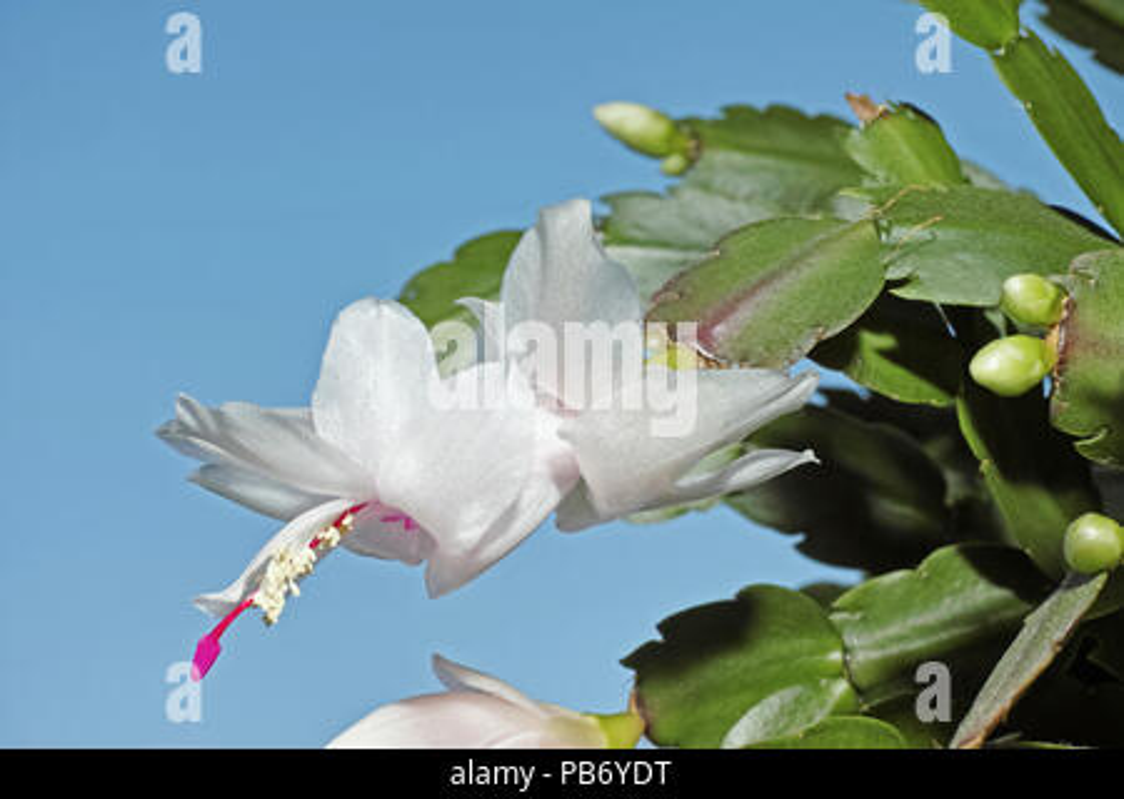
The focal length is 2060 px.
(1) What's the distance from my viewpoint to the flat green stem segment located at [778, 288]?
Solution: Around 0.250 m.
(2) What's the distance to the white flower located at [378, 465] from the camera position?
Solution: Around 0.223 m.
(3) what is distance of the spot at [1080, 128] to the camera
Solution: Around 0.264 m.
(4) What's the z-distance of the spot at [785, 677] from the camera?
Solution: Around 0.263 m.
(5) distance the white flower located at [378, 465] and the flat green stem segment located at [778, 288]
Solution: Around 0.057 m.
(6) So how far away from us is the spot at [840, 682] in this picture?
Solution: Around 0.265 m.
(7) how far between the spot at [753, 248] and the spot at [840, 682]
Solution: Around 0.058 m.
